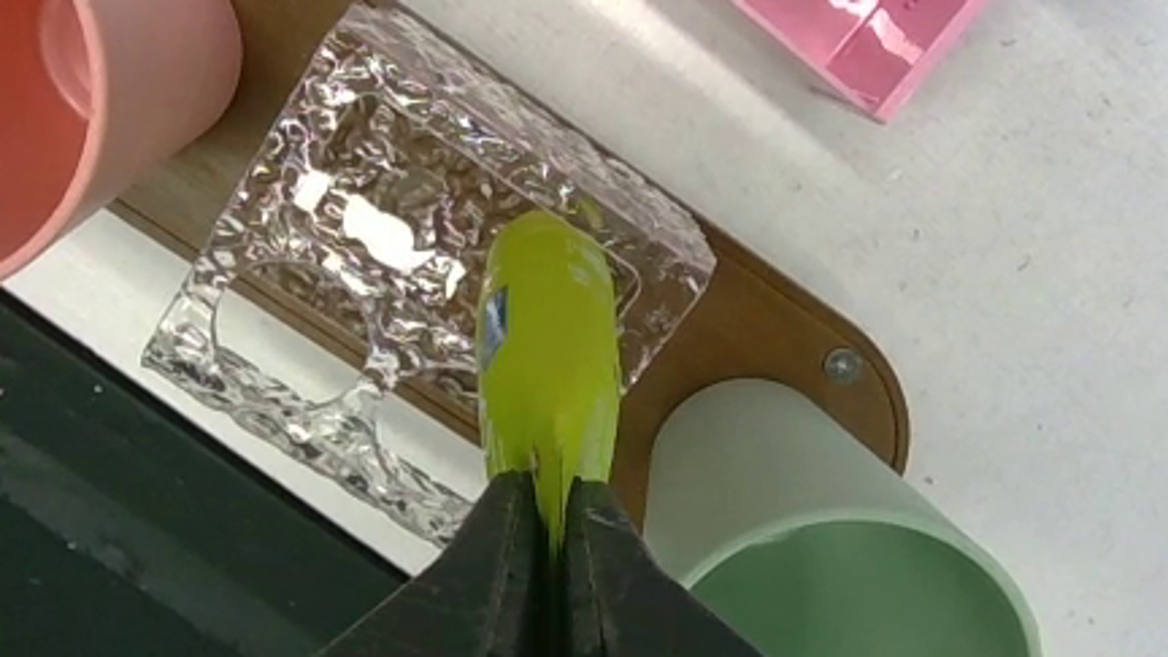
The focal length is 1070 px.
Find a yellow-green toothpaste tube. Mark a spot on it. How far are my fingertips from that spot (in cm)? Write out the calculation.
Where the fingertips would meet: pixel (546, 498), depth ≈ 14.9 cm
Yellow-green toothpaste tube: pixel (547, 363), depth ≈ 16.2 cm
Forward = object depth − fingertip depth = 16.2 − 14.9 = 1.3 cm
Right of the fingertips ≈ 0.0 cm
Down from the fingertips ≈ -1.9 cm
Straight-line distance = √(forward² + right² + down²) = √(1.3² + 0.0² + (-1.9)²) = 2.3 cm
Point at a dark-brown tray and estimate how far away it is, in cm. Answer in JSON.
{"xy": [769, 325], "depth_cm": 33.1}
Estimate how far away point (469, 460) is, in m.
0.270
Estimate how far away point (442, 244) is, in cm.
24.2
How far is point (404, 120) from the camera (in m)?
0.233
